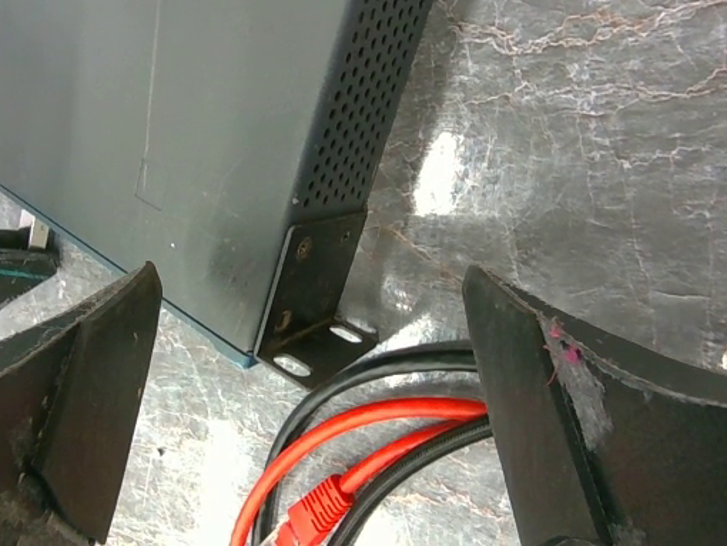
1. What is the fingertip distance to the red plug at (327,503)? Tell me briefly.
The red plug at (327,503) lies roughly 3.4 inches from the fingertips.
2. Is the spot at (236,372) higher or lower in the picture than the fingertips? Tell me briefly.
In the picture, the spot at (236,372) appears lower than the fingertips.
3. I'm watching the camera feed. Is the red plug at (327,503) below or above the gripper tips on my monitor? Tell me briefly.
The red plug at (327,503) appears below the gripper tips in the frame.
